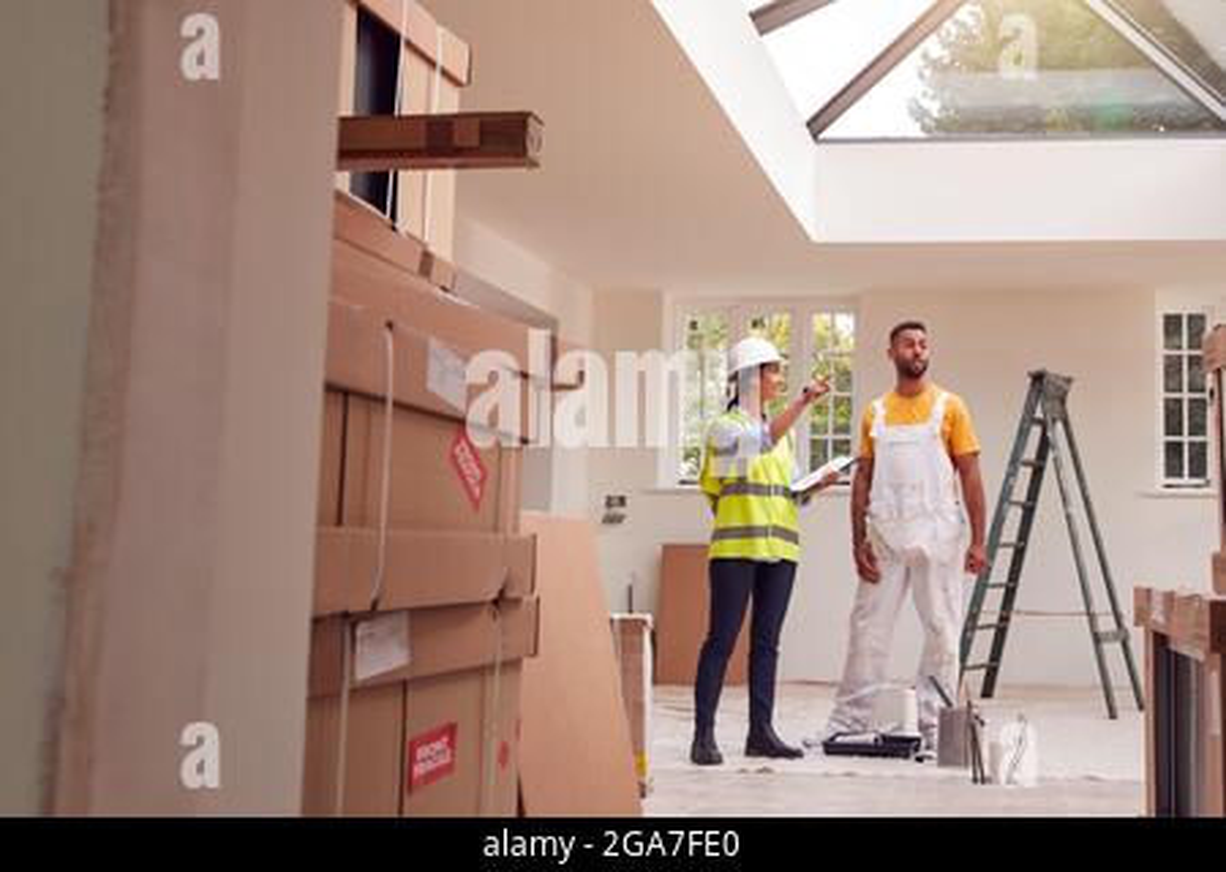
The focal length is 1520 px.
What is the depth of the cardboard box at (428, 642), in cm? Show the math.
Edges: (310, 659), (539, 636)
Physical size ≈ 29.1 cm
Apparent size = √((539 − 310)² + (659 − 636)²) = 230 px
Distance = focal length × physical size ÷ apparent size = 1520 × 29.1 ÷ 230 = 192.3 cm
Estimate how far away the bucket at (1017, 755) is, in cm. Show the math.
Edges: (1014, 715), (1014, 786)
Physical size ≈ 21.5 cm
Apparent size = 786 − 715 = 71 px
Distance = focal length × physical size ÷ apparent size = 1520 × 21.5 ÷ 71 = 460.3 cm
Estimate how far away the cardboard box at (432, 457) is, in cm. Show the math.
Edges: (341, 463), (521, 463)
Physical size ≈ 23.4 cm
Apparent size = 521 − 341 = 180 px
Distance = focal length × physical size ÷ apparent size = 1520 × 23.4 ÷ 180 = 197.6 cm
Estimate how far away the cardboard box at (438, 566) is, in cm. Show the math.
Edges: (314, 572), (535, 577)
Physical size ≈ 27.2 cm
Apparent size = √((535 − 314)² + (577 − 572)²) = 221 px
Distance = focal length × physical size ÷ apparent size = 1520 × 27.2 ÷ 221 = 187.1 cm
